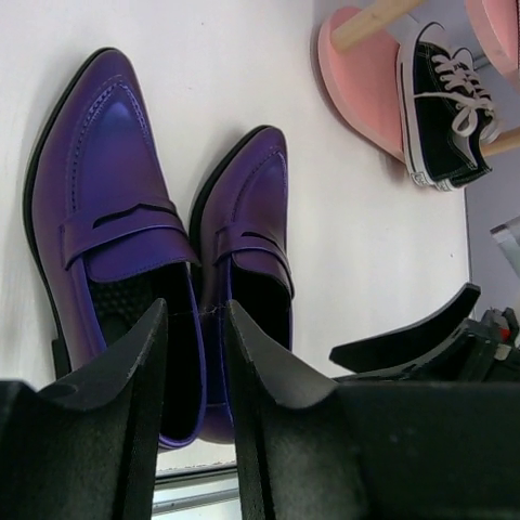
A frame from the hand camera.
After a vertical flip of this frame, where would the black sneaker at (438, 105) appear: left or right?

right

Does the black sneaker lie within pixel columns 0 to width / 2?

no

